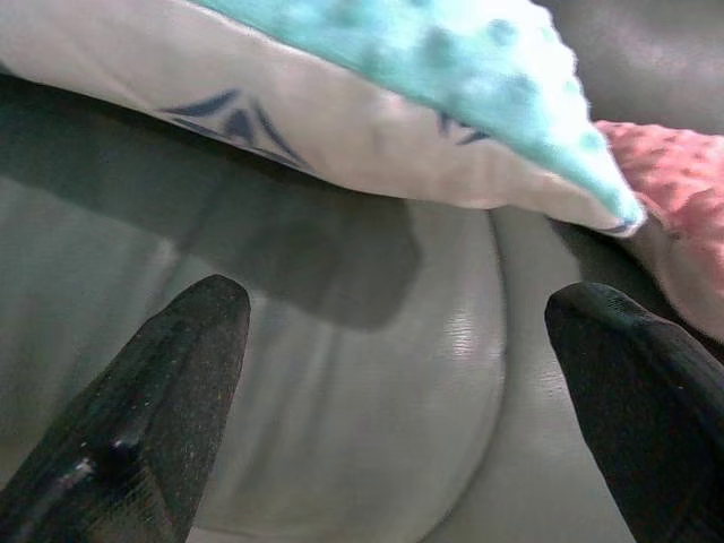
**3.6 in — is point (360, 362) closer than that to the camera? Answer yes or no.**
No.

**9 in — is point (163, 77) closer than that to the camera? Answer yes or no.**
Yes.

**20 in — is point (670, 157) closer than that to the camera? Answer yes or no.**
Yes.

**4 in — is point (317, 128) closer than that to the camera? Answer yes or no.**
No.

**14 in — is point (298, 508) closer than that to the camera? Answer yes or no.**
Yes.

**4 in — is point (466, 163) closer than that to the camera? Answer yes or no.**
No.

